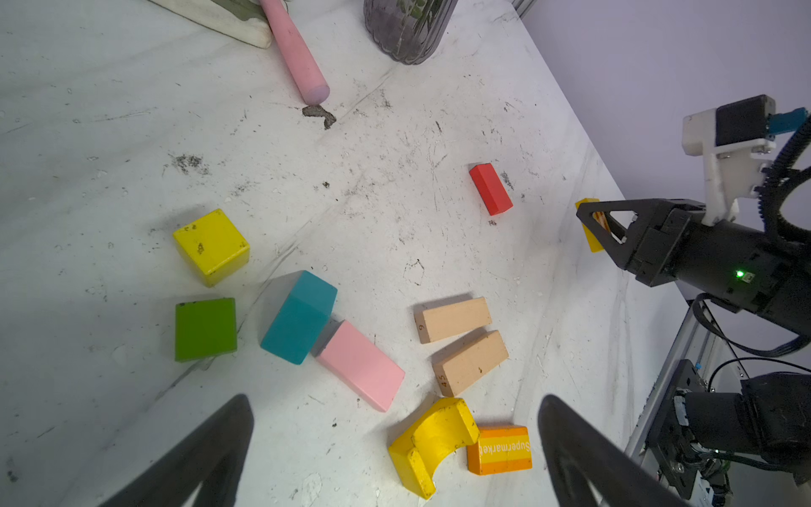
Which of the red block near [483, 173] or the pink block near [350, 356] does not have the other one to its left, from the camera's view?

The pink block.

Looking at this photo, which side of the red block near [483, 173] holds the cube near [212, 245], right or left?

Left.

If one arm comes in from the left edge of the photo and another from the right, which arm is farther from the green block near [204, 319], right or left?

Right.

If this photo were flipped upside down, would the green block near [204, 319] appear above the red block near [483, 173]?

Yes.

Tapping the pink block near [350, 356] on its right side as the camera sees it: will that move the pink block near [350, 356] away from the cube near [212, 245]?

No.

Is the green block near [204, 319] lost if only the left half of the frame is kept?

No.

